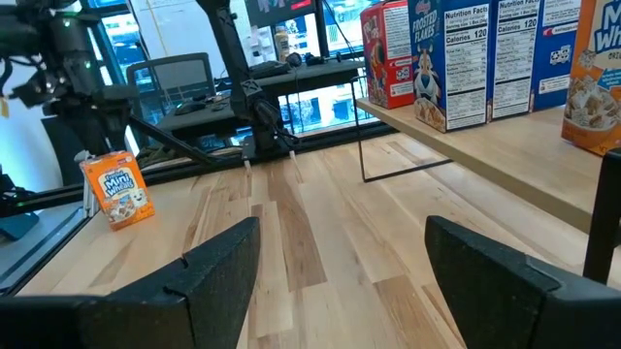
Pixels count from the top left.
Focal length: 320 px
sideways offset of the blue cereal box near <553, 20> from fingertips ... 19.0 centimeters to the right
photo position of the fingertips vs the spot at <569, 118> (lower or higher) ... lower
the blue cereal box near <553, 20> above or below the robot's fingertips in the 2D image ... above
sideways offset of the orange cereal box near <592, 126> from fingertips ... 16.4 centimeters to the right
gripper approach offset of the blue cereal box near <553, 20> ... 19.8 centimeters
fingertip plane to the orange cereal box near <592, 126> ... 10.0 centimeters
